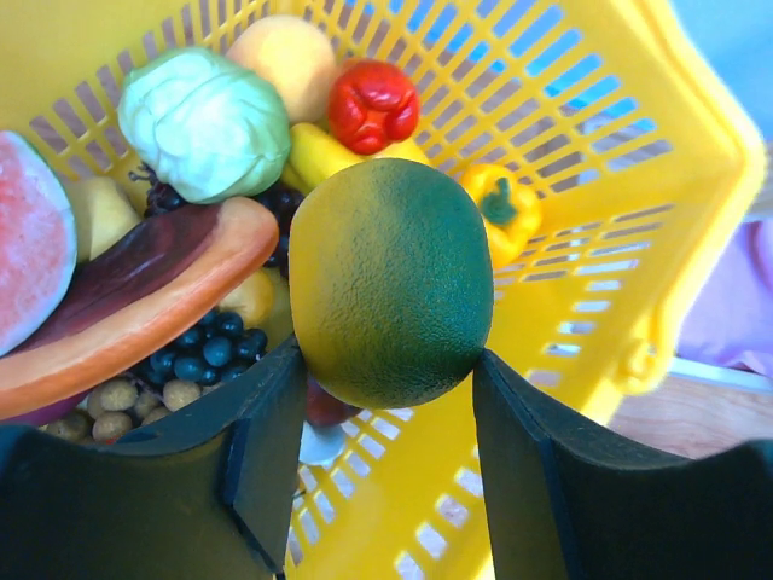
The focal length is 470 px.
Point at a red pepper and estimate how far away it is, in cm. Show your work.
Location: (375, 99)
Edges: (364, 153), (382, 62)
Apparent size = √((382 − 364)² + (153 − 62)²) = 93 px
Actual size ≈ 5.8 cm
Distance = focal length × actual size ÷ apparent size = 470 × 5.8 ÷ 93 = 29.3 cm
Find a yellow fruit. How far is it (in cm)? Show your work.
Location: (393, 278)
Edges: (380, 159), (401, 406)
Apparent size = √((401 − 380)² + (406 − 159)²) = 248 px
Actual size ≈ 6.8 cm
Distance = focal length × actual size ÷ apparent size = 470 × 6.8 ÷ 248 = 12.9 cm
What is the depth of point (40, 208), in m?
0.247
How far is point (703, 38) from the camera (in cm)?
41.0
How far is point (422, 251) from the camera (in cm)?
12.0
